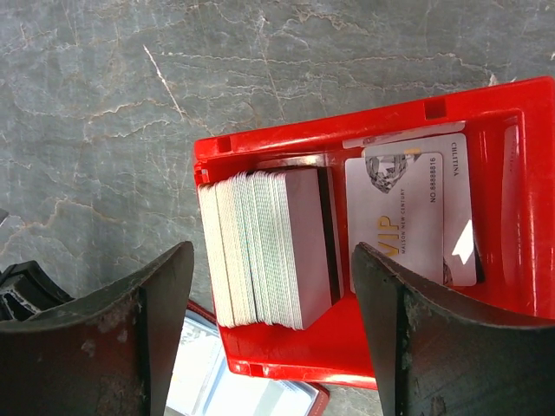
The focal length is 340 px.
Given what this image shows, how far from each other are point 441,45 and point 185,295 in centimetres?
18.5

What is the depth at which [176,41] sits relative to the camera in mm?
250

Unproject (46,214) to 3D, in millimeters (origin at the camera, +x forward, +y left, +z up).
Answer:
(342, 233, -5)

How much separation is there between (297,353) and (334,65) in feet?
0.548

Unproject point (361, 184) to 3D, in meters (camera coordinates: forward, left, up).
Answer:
(0.205, -0.051, 0.015)

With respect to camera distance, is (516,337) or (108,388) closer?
(516,337)

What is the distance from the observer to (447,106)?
0.119m

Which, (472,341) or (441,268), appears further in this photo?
(441,268)

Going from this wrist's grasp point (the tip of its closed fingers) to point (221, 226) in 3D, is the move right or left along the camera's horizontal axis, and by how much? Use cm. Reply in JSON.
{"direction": "left", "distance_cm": 2.9}

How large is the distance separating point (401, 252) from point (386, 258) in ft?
0.295

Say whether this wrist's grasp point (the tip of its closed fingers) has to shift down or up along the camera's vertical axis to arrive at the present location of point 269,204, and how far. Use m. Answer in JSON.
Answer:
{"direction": "up", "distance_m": 0.020}

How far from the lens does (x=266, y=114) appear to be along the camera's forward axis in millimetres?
231

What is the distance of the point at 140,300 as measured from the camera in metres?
0.091

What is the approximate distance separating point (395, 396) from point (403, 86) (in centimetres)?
16.3

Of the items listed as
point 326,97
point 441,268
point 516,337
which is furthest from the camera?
point 326,97

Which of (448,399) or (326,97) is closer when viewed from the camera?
(448,399)

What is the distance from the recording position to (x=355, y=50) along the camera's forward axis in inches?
7.97

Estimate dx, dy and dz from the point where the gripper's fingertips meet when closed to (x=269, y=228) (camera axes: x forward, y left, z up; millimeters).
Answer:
(30, 1, 8)

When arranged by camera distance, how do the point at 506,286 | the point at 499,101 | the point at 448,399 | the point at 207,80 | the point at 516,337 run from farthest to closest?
the point at 207,80 → the point at 506,286 → the point at 499,101 → the point at 448,399 → the point at 516,337

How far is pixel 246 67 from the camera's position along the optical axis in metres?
0.232

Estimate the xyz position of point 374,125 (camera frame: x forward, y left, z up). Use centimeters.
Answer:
(12.9, -3.7, 3.2)

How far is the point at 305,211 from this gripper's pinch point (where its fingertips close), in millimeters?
45

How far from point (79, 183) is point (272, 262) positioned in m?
0.233

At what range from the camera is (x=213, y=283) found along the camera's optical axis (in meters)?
0.199

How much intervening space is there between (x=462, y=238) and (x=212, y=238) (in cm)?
14.0

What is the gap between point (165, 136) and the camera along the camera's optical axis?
26.8cm

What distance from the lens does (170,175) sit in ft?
0.891
